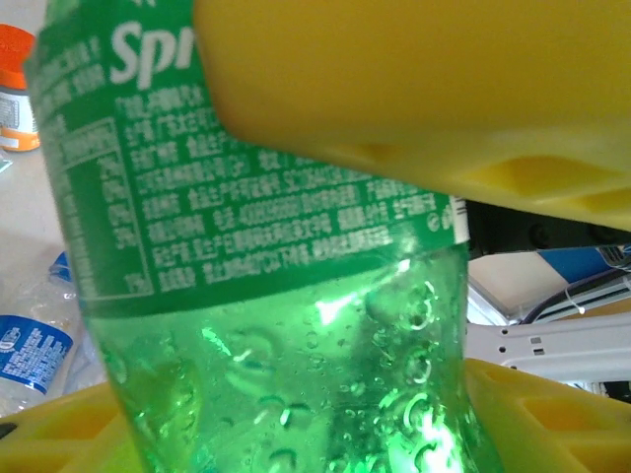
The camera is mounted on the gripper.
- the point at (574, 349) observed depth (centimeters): 33.1
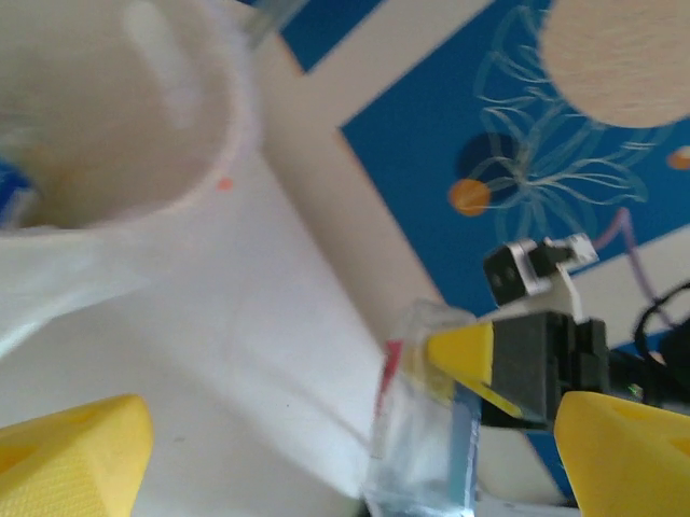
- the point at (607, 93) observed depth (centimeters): 57.2
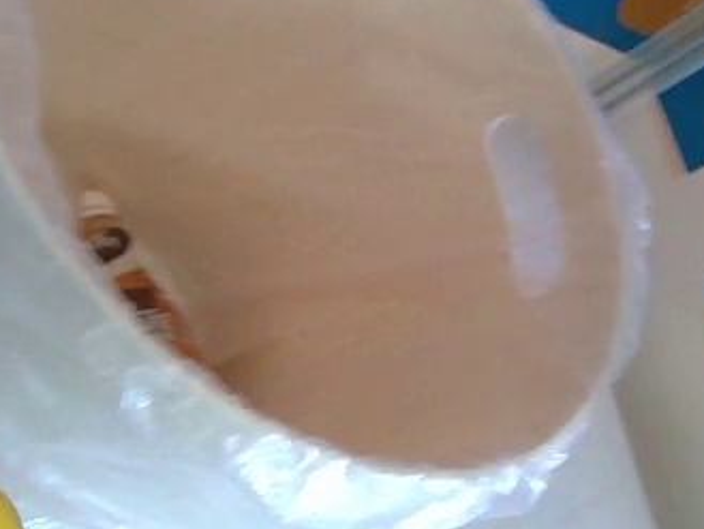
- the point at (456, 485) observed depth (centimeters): 21.6
